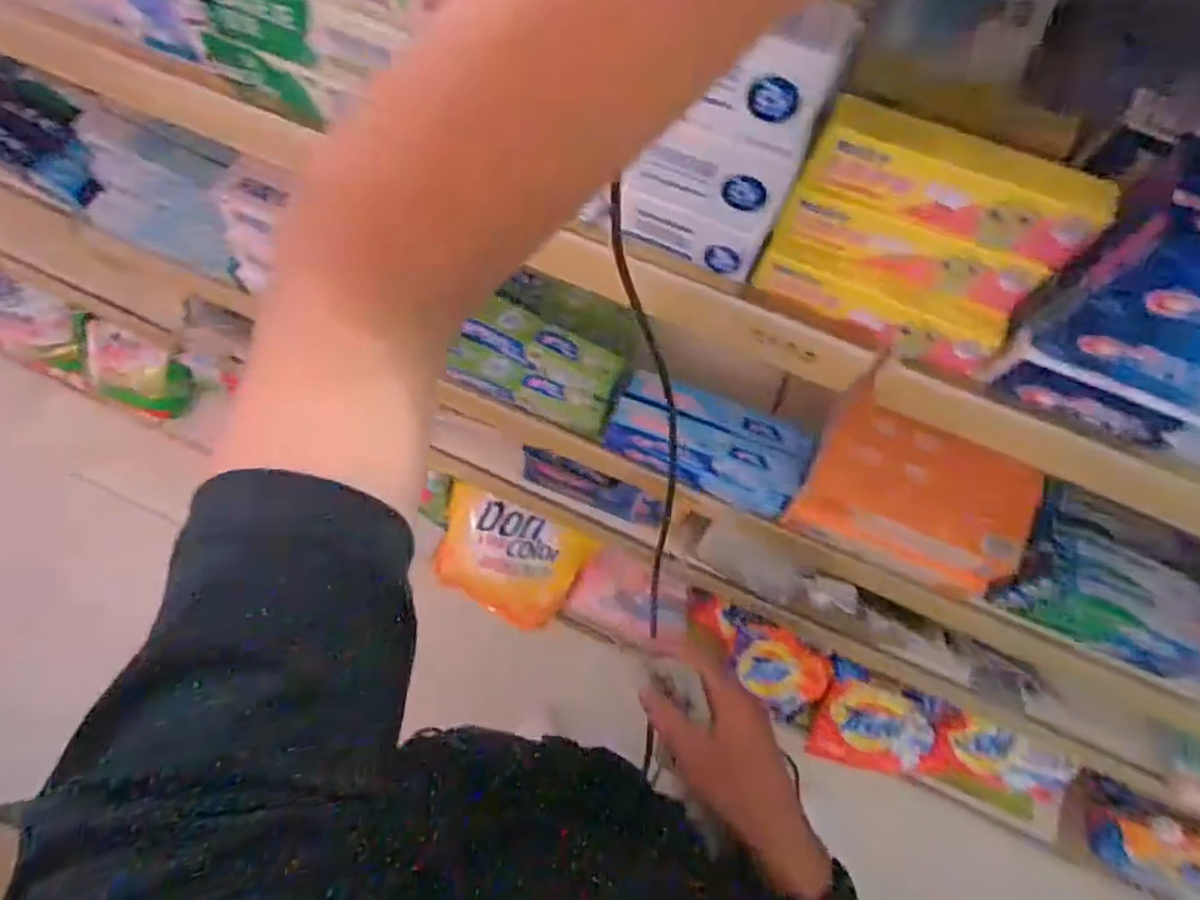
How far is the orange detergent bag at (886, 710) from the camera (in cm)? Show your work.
Endpoints: (819, 704), (935, 744)
Physical span ≈ 22.1 cm
Span in pixels = sqrt((935 - 819)^2 + (744 - 704)^2) = 123 px
Focal length ≈ 710 px
Distance from the camera = focal length * physical span / span in pixels = 710 * 22.1 / 123 = 127.6 cm
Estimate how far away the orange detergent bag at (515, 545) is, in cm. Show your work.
Endpoints: (450, 490), (595, 551)
Physical span ≈ 30.2 cm
Span in pixels = sqrt((595 - 450)^2 + (551 - 490)^2) = 157 px
Distance from the camera = focal length * physical span / span in pixels = 710 * 30.2 / 157 = 136.6 cm
